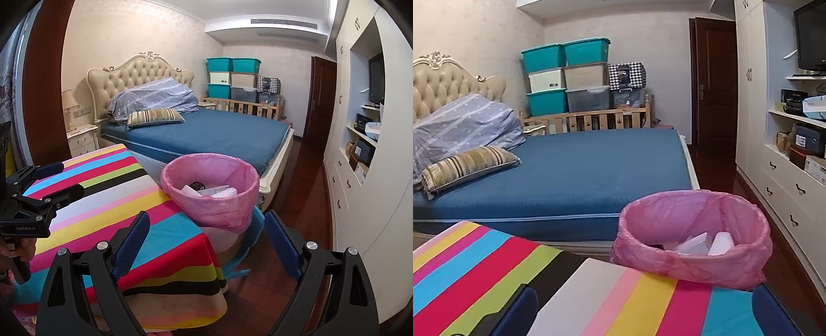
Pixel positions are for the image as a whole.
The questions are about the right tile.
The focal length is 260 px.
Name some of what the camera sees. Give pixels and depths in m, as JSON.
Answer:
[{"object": "pink bag", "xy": [693, 246], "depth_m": 0.392}, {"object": "TV", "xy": [815, 37], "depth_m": 1.233}]

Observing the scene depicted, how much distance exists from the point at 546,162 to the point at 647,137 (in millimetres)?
810

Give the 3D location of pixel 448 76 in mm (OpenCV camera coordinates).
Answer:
(-1572, -911, 1931)

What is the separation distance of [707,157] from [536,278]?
347.3 centimetres

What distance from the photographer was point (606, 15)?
3.732 meters

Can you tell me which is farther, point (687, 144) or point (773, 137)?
point (687, 144)

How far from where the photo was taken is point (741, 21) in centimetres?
222.2

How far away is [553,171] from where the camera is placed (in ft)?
4.015

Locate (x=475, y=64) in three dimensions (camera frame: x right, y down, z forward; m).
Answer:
(-1.600, -1.208, 2.430)

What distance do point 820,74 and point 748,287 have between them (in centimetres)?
173.4

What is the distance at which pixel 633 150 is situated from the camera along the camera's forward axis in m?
1.494

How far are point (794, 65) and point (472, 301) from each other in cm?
230.3

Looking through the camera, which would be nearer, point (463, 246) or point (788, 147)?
point (463, 246)

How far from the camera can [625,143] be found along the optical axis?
5.595 ft

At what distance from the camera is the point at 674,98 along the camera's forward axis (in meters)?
3.890

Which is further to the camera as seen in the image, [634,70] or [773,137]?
[634,70]

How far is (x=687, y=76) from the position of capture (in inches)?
147.89

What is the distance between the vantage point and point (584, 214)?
872 mm
